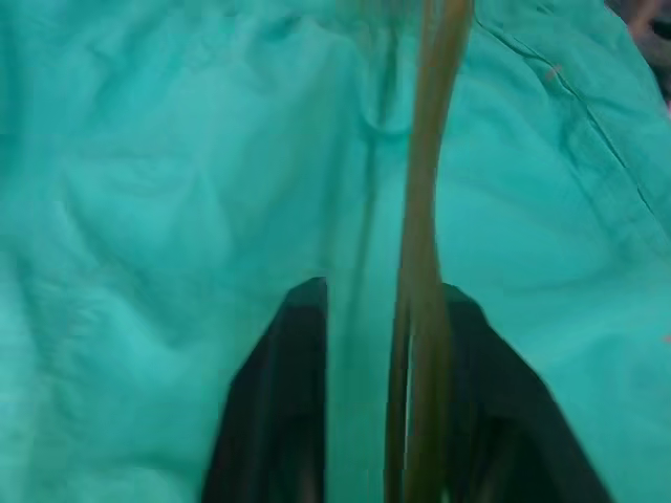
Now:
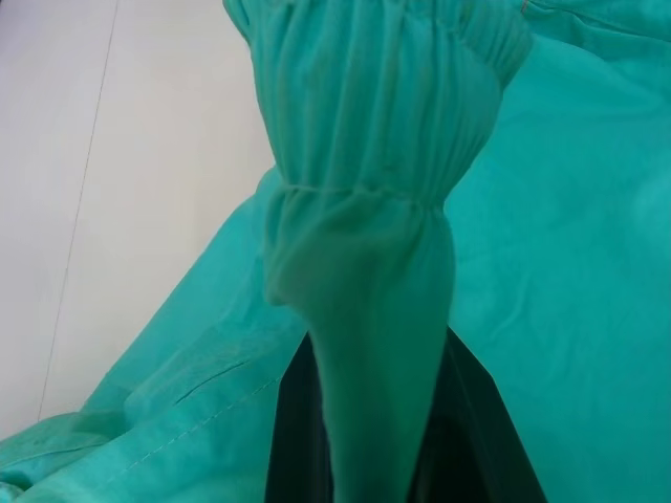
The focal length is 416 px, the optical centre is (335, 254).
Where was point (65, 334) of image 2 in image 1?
out of view
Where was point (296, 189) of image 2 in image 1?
moved
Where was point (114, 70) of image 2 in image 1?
out of view
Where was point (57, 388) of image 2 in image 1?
out of view
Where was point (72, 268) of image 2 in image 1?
out of view
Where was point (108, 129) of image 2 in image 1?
out of view
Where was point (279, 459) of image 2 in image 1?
on the gripper
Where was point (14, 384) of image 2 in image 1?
out of view
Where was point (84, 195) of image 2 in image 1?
out of view
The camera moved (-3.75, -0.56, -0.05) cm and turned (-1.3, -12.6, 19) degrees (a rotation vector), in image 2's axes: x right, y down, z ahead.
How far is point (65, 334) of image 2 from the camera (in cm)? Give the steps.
Match in image 1: out of view, so can't triangulate
Depth by eye ≈ 23.2 cm
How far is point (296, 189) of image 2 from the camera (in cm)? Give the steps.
Match in image 1: it moved, so can't triangulate
Depth by eye ≈ 6.6 cm
